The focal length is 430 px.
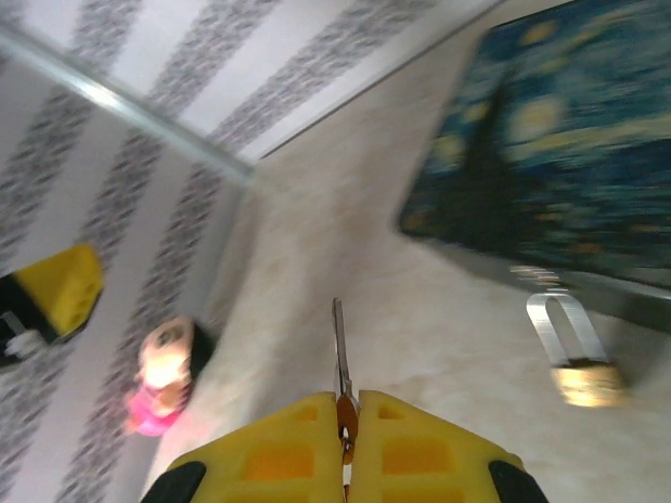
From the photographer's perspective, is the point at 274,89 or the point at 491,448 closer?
the point at 491,448

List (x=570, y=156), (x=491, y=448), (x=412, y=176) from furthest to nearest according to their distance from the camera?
(x=412, y=176) > (x=570, y=156) > (x=491, y=448)

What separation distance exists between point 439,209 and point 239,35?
1.615 ft

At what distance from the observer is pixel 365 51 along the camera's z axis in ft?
1.959

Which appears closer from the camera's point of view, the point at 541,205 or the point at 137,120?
the point at 541,205

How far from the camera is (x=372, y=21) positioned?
1.808 ft

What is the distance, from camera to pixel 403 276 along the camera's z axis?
1.365 ft

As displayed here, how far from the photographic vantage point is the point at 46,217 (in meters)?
0.710

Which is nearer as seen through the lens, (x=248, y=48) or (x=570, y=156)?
(x=570, y=156)

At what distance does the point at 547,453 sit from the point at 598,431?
0.033 metres

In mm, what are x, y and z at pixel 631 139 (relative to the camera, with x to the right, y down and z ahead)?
(144, -55, 205)

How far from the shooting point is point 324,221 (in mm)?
580

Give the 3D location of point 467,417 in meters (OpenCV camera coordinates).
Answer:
(0.095, 0.120, 0.304)

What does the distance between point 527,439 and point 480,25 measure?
44.0 cm

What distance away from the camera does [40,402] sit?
0.662 metres

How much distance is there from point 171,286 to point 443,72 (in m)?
0.614

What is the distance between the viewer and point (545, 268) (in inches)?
8.40

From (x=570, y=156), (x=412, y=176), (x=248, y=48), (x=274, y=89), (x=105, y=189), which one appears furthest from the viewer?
(x=105, y=189)

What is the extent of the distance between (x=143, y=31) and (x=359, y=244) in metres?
0.494

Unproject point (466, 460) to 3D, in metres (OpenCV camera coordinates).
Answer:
(0.020, 0.031, 0.063)

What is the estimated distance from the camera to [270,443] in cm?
7.0

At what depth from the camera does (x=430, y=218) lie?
0.957 ft

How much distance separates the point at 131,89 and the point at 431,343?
741 mm
